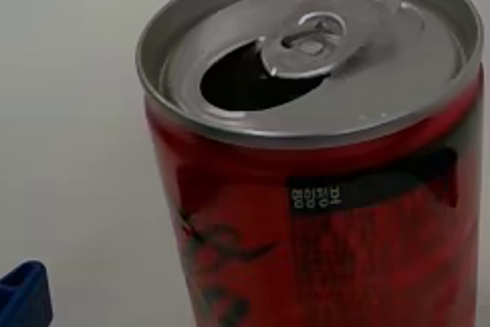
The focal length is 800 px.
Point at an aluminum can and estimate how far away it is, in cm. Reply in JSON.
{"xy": [317, 257], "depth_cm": 11.0}
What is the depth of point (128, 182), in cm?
24.9
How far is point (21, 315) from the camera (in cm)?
13.4
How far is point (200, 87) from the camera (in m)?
0.115
